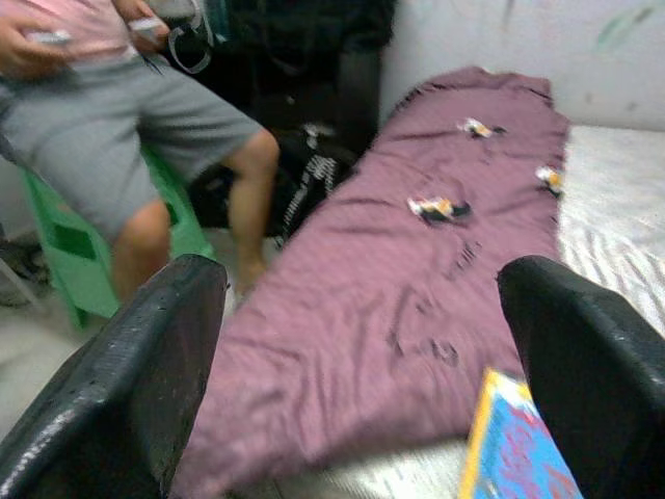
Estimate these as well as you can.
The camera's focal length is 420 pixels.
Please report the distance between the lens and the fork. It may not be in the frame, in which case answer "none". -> none
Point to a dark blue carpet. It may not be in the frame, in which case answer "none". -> none
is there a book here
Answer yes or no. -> yes
